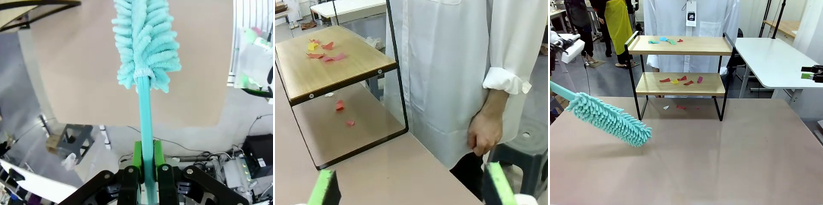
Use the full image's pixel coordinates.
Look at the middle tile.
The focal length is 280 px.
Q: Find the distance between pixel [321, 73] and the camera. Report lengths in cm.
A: 50.3cm
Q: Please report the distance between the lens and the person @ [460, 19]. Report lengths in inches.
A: 20.7in
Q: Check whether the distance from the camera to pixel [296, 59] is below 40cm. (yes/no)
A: no
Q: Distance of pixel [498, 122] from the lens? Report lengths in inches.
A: 22.3in
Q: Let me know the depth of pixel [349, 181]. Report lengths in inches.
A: 18.7in
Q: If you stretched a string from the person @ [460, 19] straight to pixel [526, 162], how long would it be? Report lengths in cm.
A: 79.3cm
